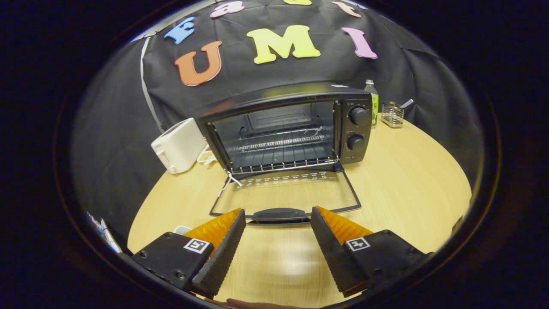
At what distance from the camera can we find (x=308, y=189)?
26.4cm

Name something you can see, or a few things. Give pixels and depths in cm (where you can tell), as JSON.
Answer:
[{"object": "door", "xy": [285, 195], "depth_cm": 26.3}, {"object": "worktop", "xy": [407, 180]}]

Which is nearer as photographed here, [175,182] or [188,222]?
[188,222]

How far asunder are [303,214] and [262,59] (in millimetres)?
790

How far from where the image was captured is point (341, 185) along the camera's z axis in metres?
0.252

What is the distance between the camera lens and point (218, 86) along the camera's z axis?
617 millimetres

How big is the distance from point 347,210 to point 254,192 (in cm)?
19.2

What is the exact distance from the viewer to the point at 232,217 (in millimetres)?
119

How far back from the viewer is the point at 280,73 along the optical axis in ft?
1.946

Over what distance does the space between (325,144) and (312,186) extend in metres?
0.123

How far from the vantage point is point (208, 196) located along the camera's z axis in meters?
0.295

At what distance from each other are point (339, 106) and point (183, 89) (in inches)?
34.32

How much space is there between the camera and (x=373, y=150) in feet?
1.030

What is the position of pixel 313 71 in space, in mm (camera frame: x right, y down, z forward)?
(186, -513, 576)

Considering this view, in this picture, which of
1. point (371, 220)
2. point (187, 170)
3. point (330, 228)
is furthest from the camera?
point (187, 170)

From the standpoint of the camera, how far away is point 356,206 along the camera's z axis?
0.190 m

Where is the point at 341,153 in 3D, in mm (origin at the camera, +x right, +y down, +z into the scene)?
(128, -7, 260)

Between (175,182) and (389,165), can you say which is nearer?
(389,165)
